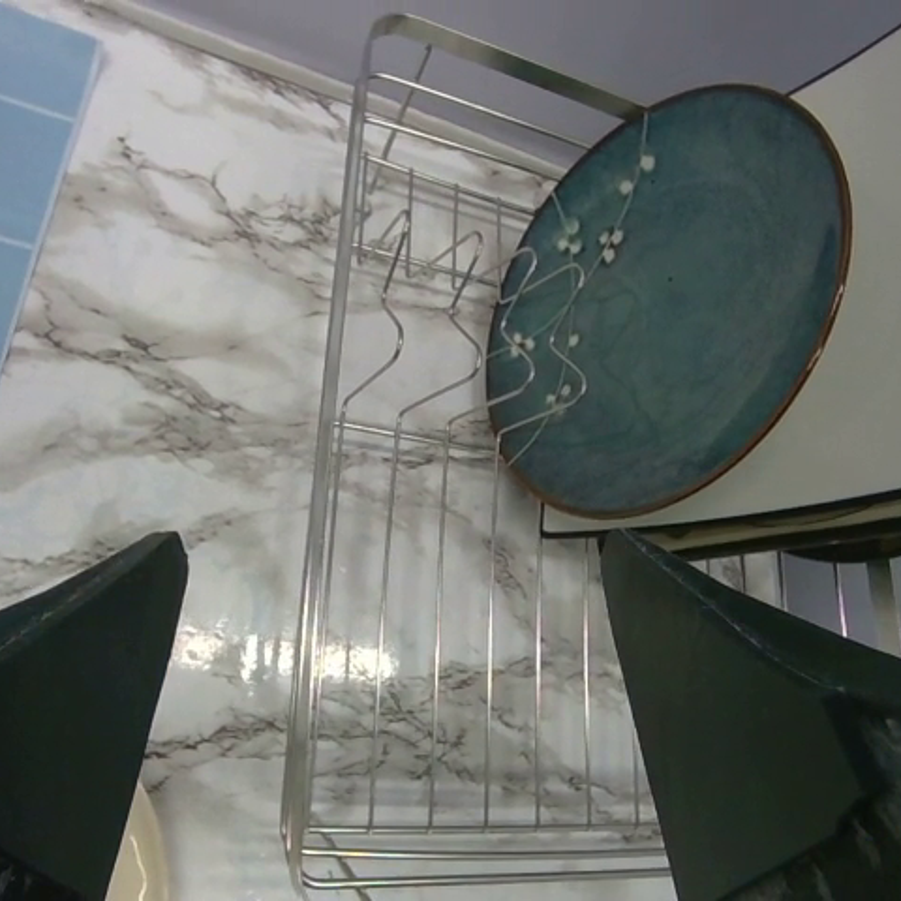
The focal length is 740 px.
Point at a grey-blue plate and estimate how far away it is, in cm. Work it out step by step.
Position in the image: (701, 224)
Edges: (564, 509), (772, 93)
Apparent span = √((772 - 564)² + (509 - 93)²) = 465 px
Physical span ≈ 20.4 cm
Distance from the camera = focal length · physical span / apparent span = 740 · 20.4 / 465 = 32.5 cm
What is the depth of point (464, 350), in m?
0.455
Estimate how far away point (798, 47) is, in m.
0.432
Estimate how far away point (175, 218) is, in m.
0.407
